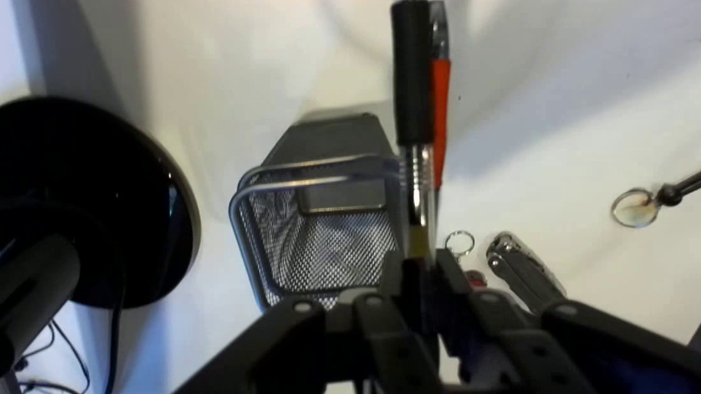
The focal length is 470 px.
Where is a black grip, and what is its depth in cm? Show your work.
Position in the image: (412, 122)
Opposite edges: (394, 73), (432, 71)
Span in pixels = √((432 − 394)² + (73 − 71)²) = 38 px
Real span ≈ 1.1 cm
Depth = focal length × real span ÷ span in pixels = 470 × 1.1 ÷ 38 = 13.6 cm
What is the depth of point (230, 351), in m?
0.105
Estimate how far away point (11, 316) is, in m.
0.288
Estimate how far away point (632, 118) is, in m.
0.341
